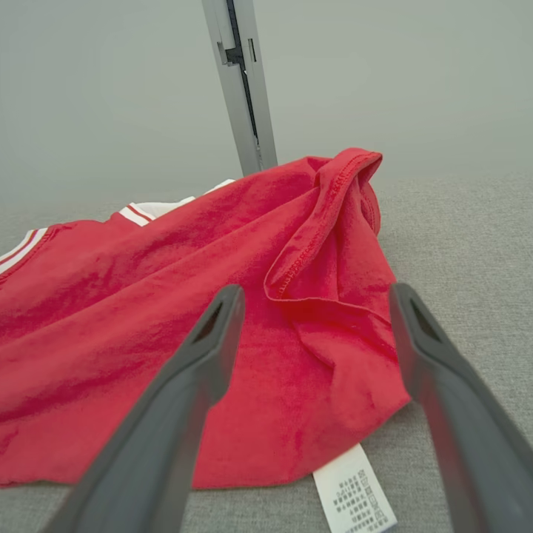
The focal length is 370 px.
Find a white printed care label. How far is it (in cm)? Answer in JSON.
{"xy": [357, 491], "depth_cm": 14.6}
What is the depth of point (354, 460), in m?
0.152
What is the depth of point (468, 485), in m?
0.060
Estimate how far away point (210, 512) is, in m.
0.155
